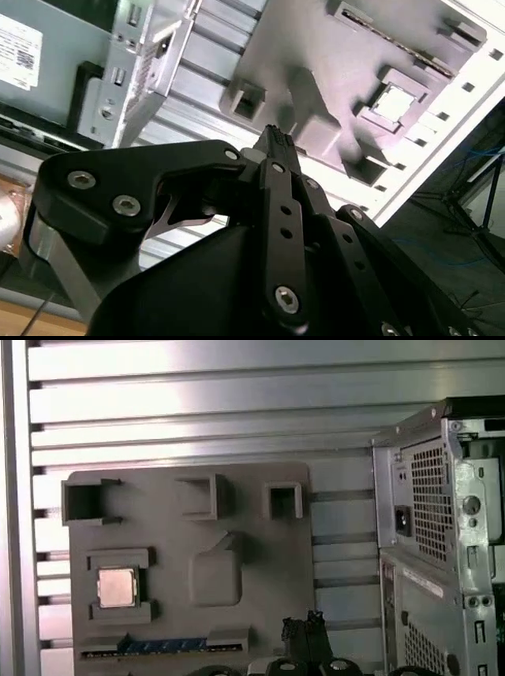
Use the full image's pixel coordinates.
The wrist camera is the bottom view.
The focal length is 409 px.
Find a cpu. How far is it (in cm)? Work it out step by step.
Pixel: (117, 587)
Endpoints: (96, 589), (136, 586)
Span in pixels = √((136 − 96)² + (589 − 586)²) = 40 px
True span ≈ 3.5 cm
Depth = focal length × true span / span in pixels = 409 × 3.5 / 40 = 35.8 cm
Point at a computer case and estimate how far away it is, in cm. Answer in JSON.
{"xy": [437, 535], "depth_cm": 27.2}
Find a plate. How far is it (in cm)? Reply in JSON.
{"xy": [260, 566], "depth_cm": 36.9}
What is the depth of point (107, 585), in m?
0.351
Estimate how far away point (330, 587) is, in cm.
37.7
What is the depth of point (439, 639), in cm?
23.9
